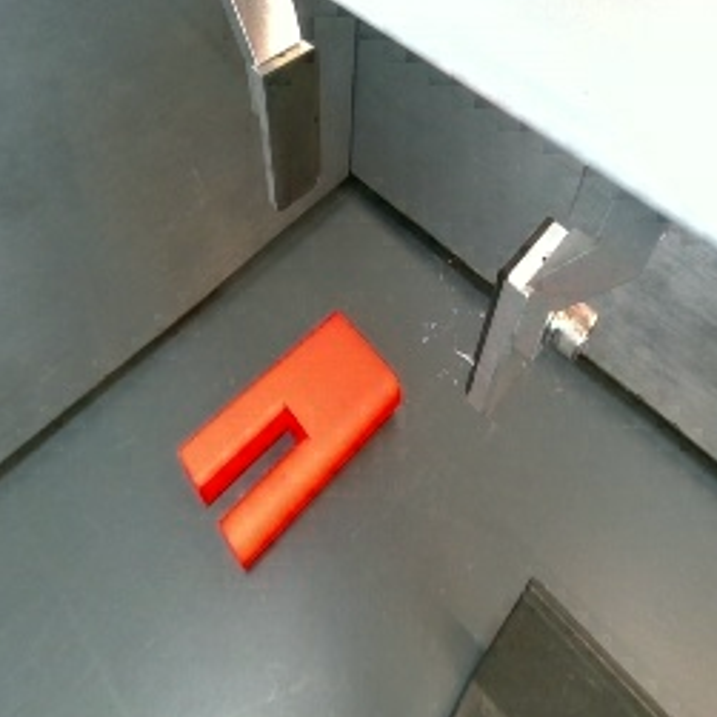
[request] I'd like to know which is nearer the camera: the spot at pixel column 515, row 127 or the spot at pixel column 572, row 521. Reply in plain English.
[reply] The closer one is the spot at pixel column 572, row 521.
[request] Give me the depth of the spot at pixel column 324, row 75. Reply in plain English.
[reply] The depth is 30.7 cm.
[request] what depth is the spot at pixel column 158, row 144 at
Reply in plain English.
[reply] 24.7 cm or so.
